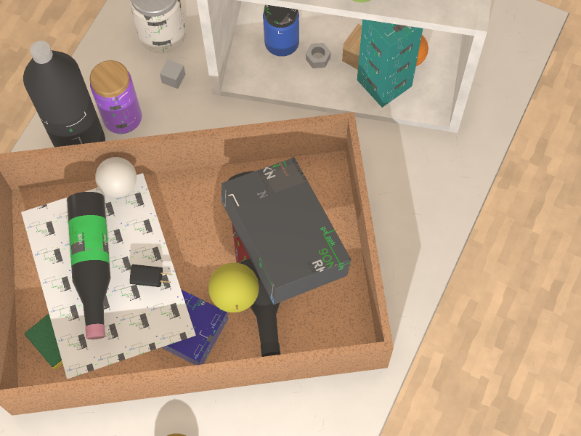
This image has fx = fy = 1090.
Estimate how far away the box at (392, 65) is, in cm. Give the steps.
Real size ≈ 9.4 cm
Edges: (359, 61), (414, 69)
Apparent size = √((414 − 359)² + (69 − 61)²) = 56 px
Distance from the camera = focal length × real size / apparent size = 1090 × 9.4 / 56 = 183.0 cm
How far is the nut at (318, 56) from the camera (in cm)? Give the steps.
Real size ≈ 4.5 cm
Edges: (318, 43), (318, 67)
Apparent size = 67 − 43 = 24 px
Distance from the camera = focal length × real size / apparent size = 1090 × 4.5 / 24 = 204.4 cm
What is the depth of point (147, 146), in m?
1.770
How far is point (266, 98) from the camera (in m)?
1.903
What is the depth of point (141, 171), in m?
1.856
